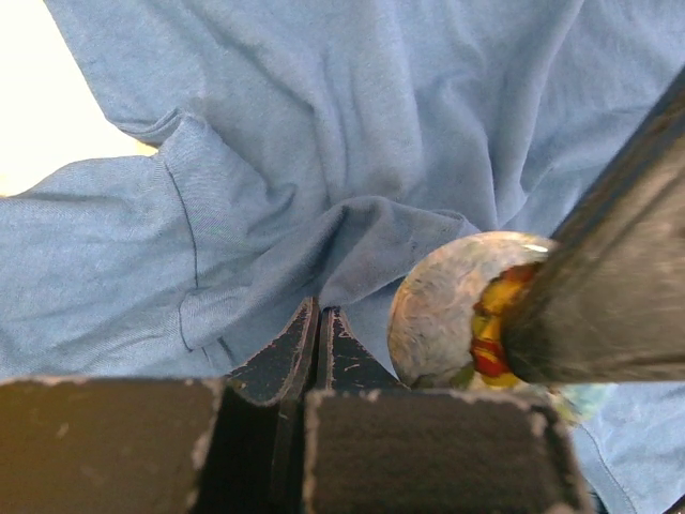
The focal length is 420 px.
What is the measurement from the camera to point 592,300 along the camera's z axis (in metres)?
0.069

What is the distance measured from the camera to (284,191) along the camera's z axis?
0.571ft

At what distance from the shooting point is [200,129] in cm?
14.1

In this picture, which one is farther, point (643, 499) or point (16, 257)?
point (643, 499)

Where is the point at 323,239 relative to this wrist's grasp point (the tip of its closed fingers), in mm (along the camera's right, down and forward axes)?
(0, -25, 3)

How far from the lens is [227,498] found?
41mm

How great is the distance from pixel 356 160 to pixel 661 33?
0.193 metres

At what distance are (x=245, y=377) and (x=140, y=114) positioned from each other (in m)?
0.127

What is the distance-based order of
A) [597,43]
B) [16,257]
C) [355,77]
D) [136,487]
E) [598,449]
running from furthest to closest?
[598,449] > [597,43] > [355,77] > [16,257] > [136,487]

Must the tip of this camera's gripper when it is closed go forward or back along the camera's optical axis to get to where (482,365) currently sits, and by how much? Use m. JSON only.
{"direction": "back", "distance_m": 0.066}

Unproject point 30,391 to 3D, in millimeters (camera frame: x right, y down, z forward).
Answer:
(-25, 11, 34)

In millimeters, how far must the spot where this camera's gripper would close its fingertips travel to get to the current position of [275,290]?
19

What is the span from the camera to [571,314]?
0.071 metres

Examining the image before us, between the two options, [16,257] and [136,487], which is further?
[16,257]

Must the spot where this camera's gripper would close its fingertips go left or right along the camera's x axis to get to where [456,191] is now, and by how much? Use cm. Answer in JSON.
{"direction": "right", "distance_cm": 5.3}

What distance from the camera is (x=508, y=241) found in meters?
0.077

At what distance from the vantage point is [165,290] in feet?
0.552

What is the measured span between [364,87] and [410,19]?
0.049m

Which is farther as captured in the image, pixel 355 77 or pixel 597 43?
pixel 597 43

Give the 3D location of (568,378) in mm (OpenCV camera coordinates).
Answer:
(40, 21, 74)

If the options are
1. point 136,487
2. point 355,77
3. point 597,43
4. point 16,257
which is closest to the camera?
point 136,487

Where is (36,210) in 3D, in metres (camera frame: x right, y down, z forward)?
(-0.101, -0.016, 0.137)

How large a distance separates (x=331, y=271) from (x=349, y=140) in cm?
5.5

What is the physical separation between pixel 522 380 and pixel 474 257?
0.025m

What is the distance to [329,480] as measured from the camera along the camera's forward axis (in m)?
0.029

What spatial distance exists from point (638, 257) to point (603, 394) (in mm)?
32

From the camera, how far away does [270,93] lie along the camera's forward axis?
0.172 metres
